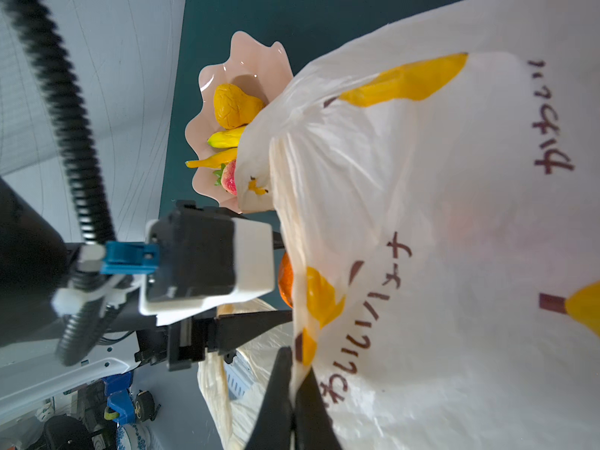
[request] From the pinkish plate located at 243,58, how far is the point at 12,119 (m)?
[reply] That's roughly 0.469 m.
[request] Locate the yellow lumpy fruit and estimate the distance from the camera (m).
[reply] 233,105, 0.396 m
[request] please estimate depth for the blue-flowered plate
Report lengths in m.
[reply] I can't tell, because I don't see any blue-flowered plate.
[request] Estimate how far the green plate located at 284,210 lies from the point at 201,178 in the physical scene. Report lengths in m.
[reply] I can't see the green plate here.
